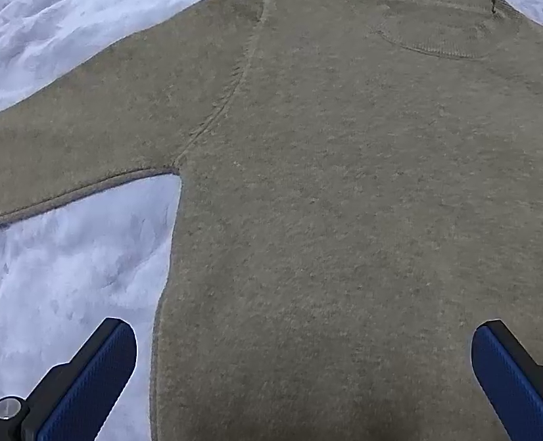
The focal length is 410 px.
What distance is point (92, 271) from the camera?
1.002ft

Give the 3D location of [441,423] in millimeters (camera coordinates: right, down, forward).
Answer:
(114, 142, 235)

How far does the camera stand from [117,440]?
10.49 inches

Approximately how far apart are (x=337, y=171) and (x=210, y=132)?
10.6 centimetres

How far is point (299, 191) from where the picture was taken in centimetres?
29.4

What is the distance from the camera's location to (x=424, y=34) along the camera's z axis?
1.048ft

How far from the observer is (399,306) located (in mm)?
262

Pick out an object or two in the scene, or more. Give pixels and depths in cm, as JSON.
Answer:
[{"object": "olive-brown knit sweater", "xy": [384, 177], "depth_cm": 29.2}]

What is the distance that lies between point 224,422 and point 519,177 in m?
0.293

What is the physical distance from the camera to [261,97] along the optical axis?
319mm

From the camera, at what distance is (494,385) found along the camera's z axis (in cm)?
9.0

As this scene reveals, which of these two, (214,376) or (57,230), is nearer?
(214,376)

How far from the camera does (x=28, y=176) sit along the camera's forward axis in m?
0.334

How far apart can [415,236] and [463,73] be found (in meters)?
0.160

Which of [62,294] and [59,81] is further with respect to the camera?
[59,81]

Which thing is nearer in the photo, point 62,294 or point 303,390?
point 303,390

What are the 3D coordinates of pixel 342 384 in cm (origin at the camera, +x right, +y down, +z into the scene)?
(4.6, 11.0, 25.2)

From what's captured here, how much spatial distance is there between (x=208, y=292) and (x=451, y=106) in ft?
0.803
